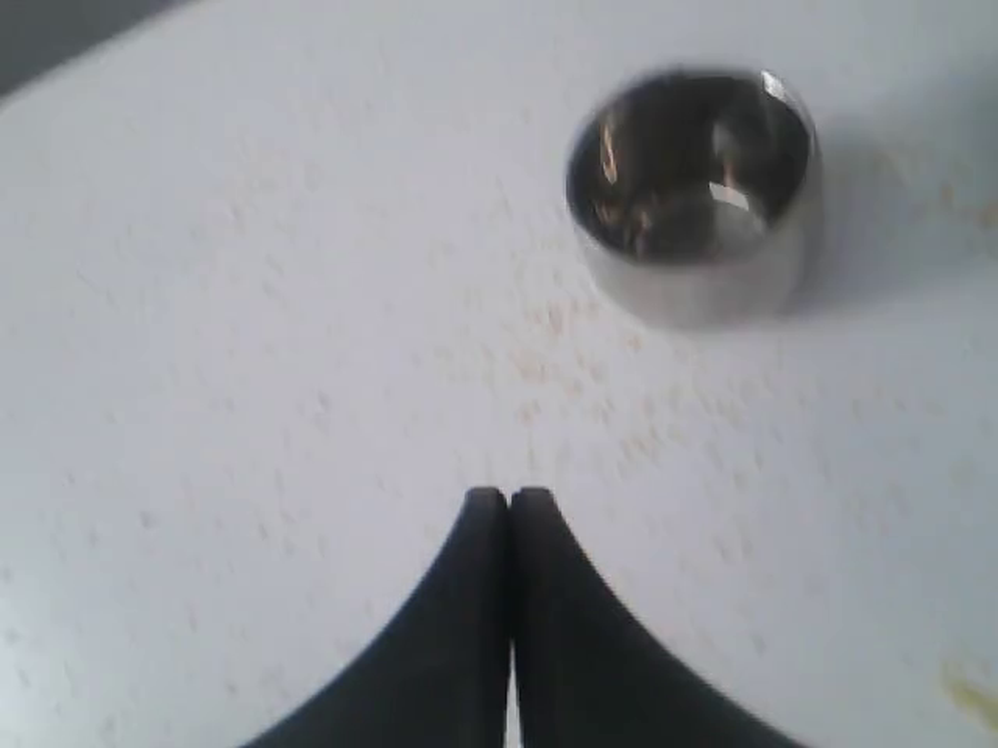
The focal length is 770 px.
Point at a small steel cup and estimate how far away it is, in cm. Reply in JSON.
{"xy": [694, 170], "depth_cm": 27.2}
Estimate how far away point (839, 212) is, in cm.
26.7
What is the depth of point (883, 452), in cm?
23.9
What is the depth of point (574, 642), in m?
0.07
